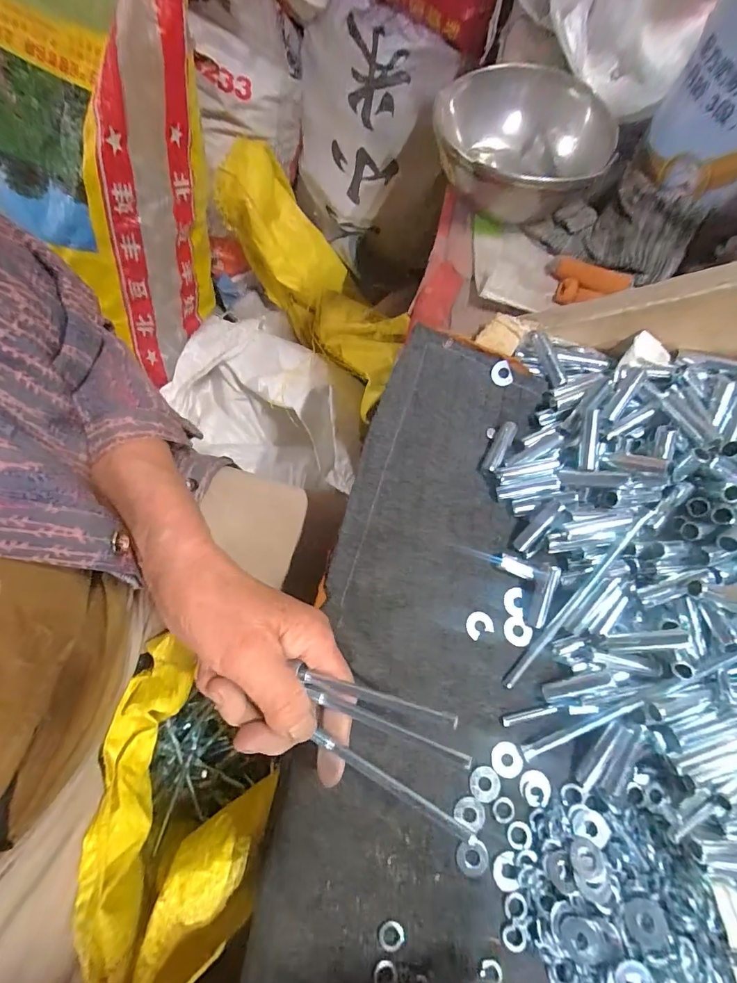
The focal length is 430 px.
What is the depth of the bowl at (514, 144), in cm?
37.3
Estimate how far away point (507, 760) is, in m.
0.262
